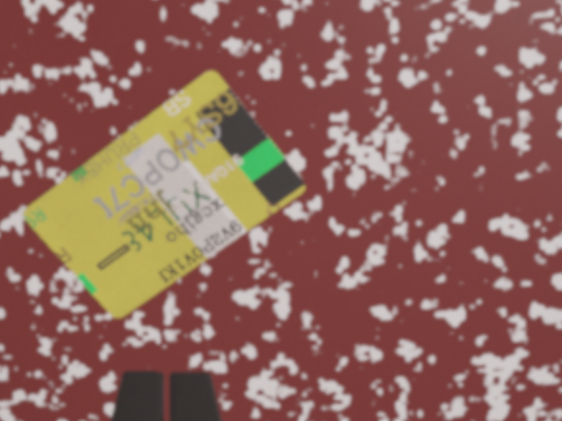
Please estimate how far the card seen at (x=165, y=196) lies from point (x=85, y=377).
Close to 8.1 cm.
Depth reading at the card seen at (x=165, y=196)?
Depth: 26.8 cm.
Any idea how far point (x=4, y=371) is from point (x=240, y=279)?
I'd say 9.7 cm.
